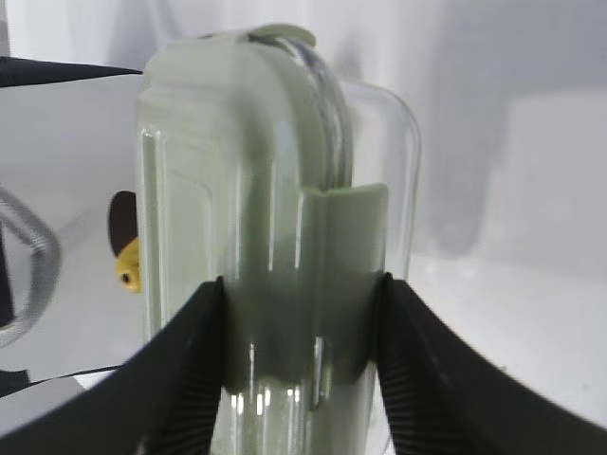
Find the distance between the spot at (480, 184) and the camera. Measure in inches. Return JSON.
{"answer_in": 7.6}
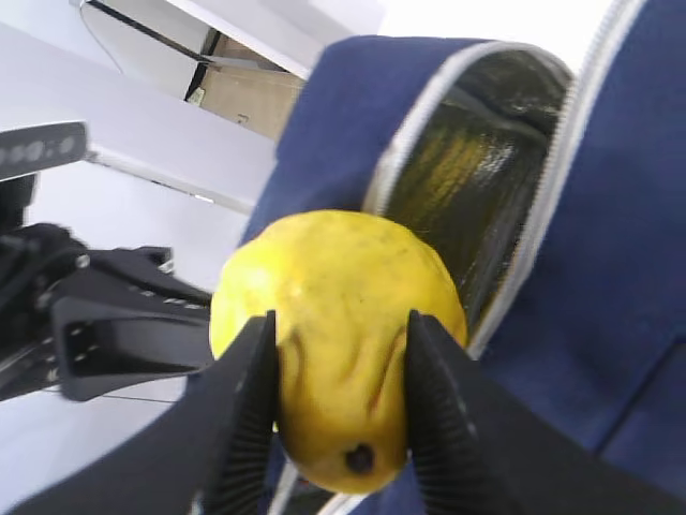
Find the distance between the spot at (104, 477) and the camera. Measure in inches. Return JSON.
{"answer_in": 2.5}
